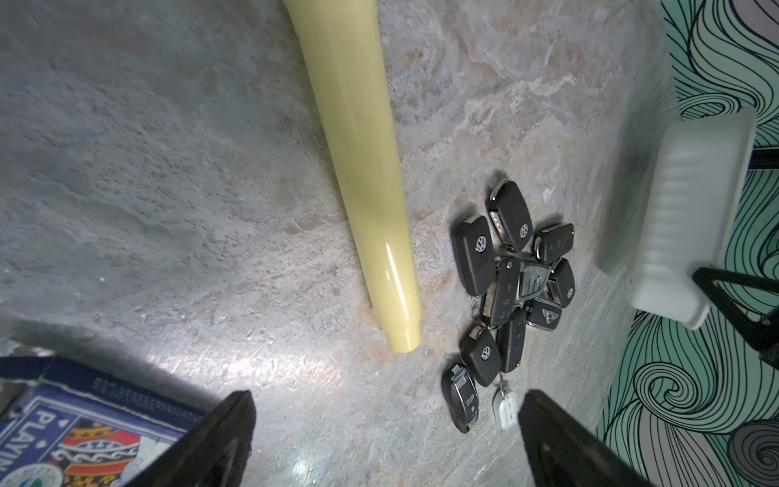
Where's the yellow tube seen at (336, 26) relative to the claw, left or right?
Left
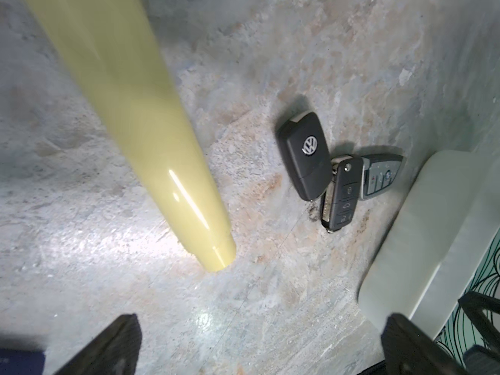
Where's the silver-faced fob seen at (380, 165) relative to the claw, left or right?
Right
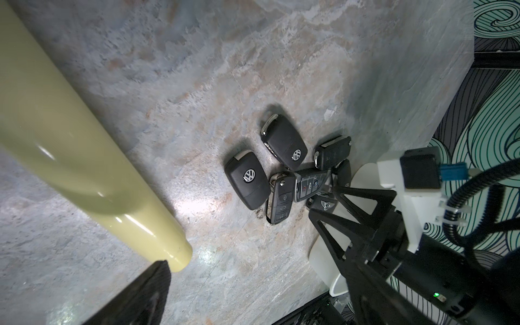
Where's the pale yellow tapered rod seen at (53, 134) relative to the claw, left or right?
Left
